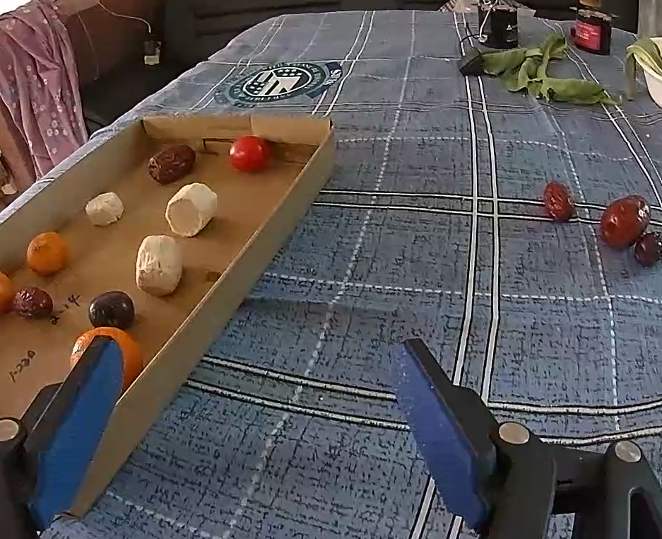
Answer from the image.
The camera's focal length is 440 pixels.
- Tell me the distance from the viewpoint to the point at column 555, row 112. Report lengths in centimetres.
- 35.6 cm
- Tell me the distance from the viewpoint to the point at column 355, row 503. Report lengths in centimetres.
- 15.9 cm
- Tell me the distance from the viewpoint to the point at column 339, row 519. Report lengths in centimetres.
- 15.5 cm
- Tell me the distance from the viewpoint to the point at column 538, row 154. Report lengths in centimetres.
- 31.4 cm
